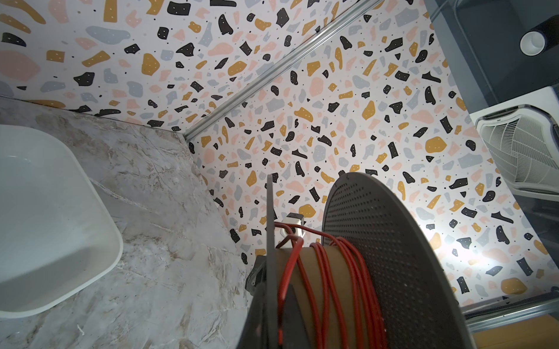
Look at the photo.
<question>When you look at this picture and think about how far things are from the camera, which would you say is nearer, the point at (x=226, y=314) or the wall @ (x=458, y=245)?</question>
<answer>the point at (x=226, y=314)</answer>
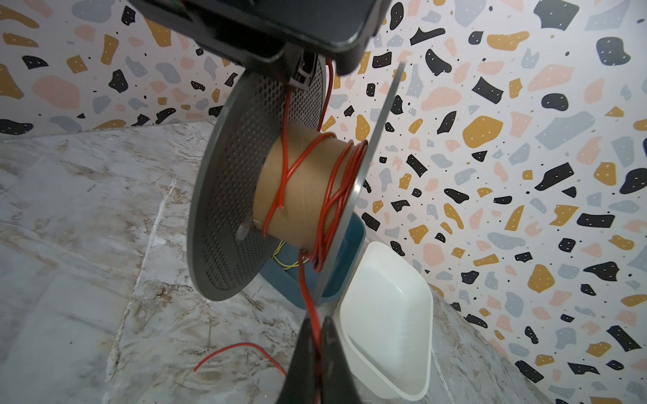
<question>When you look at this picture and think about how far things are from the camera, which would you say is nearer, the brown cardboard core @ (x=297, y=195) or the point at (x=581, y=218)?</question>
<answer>the brown cardboard core @ (x=297, y=195)</answer>
